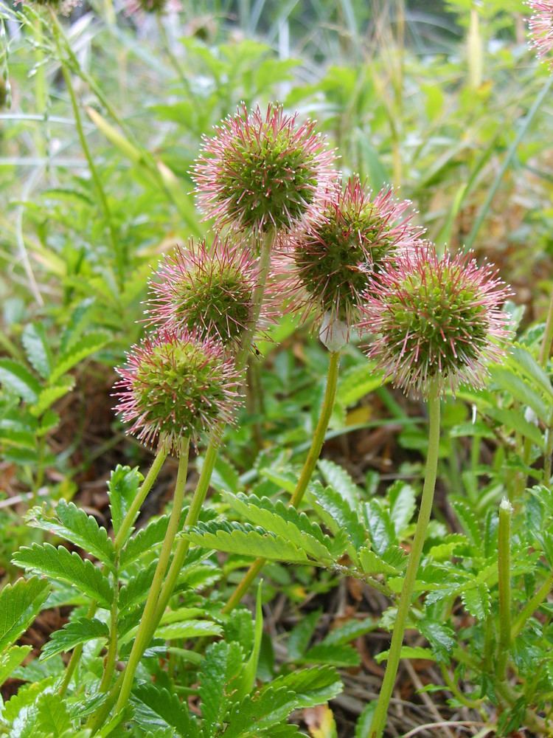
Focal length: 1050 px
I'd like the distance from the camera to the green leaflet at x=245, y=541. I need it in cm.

About 17.2 centimeters.

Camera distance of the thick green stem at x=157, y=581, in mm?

I'd estimate 175 millimeters.

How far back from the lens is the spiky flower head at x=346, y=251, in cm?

Approximately 18.5 centimeters.

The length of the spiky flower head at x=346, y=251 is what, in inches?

It measures roughly 1.1 inches.

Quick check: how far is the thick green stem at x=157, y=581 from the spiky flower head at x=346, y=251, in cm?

Around 6.5 centimeters, point to point.

